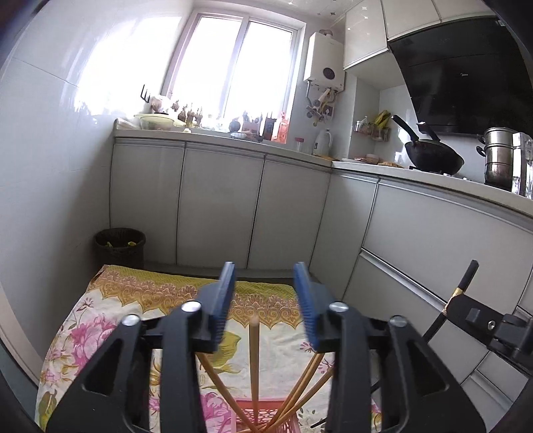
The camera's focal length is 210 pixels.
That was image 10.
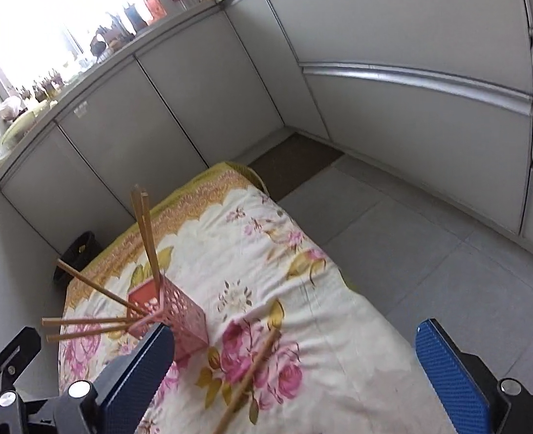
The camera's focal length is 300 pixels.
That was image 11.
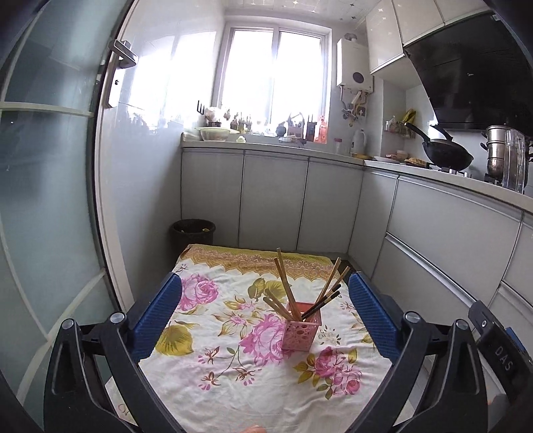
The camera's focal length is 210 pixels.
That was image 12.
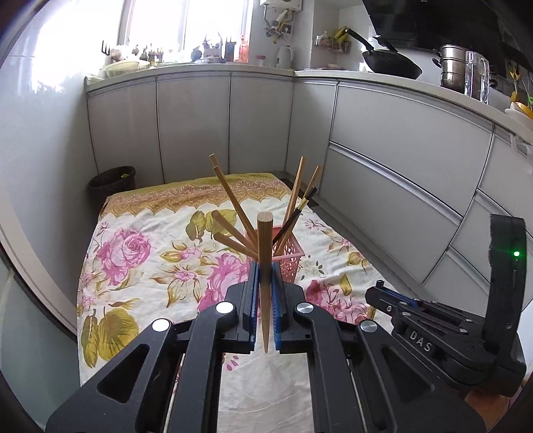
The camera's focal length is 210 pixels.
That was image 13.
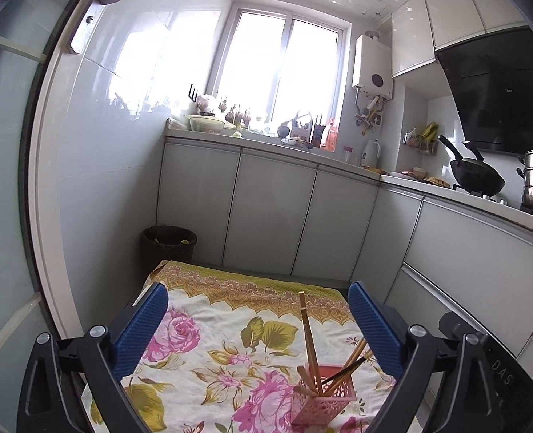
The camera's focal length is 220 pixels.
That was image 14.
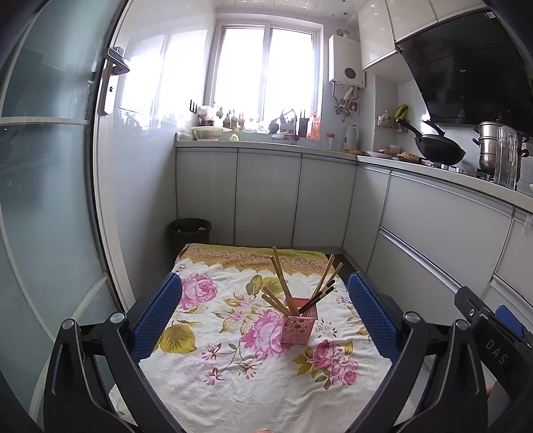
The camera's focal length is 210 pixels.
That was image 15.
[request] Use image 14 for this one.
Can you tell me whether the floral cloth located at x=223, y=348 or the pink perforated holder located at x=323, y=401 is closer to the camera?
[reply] The pink perforated holder.
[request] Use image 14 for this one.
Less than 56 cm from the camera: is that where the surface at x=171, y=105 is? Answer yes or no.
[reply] No.
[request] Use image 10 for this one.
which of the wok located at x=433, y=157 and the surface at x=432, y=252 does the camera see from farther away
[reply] The wok located at x=433, y=157.
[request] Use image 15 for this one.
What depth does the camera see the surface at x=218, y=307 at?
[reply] 53.7 cm.
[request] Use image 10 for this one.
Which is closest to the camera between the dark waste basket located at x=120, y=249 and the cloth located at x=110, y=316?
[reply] The cloth.
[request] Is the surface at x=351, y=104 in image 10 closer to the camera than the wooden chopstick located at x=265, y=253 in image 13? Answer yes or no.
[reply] No.
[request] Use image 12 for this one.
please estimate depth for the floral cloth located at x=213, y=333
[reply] 43.0 cm.
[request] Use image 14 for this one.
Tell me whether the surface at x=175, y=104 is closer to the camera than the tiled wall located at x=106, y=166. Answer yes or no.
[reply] No.
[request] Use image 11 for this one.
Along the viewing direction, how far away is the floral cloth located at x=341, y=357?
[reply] 28.9 cm.
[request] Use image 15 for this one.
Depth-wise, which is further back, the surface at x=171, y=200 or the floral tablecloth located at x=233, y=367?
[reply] The surface at x=171, y=200.
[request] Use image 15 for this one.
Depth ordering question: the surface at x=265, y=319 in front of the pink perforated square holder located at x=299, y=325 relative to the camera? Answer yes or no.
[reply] No.
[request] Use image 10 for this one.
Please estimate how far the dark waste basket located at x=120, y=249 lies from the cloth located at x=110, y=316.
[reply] 41.3 cm.
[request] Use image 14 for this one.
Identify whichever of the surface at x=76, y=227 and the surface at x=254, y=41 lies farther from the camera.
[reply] The surface at x=254, y=41.
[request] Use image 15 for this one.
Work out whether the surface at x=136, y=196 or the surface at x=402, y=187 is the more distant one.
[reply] The surface at x=402, y=187.
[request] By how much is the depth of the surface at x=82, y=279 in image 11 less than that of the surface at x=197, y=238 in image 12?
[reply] 68.9 cm.
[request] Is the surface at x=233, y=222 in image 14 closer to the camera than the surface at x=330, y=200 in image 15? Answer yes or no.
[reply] Yes.
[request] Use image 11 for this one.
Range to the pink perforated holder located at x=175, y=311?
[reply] 36.6 cm.
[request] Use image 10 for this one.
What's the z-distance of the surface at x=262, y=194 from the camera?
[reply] 106.8 cm.
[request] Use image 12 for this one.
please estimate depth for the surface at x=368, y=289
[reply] 9.3 cm.
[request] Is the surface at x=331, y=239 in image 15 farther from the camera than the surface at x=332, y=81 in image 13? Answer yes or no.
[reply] Yes.
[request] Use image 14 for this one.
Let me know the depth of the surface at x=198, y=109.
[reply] 150.6 cm.
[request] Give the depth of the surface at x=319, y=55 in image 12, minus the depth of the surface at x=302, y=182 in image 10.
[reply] 45.5 cm.
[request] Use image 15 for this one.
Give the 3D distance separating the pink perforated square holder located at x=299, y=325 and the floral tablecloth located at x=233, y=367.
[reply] 17.4 cm.
